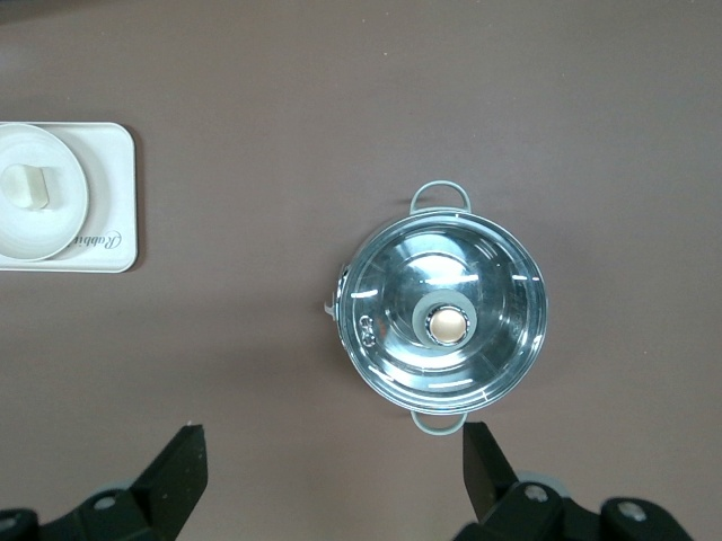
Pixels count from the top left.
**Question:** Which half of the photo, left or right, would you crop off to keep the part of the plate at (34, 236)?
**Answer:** right

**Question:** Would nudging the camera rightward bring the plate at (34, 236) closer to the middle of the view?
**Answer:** no

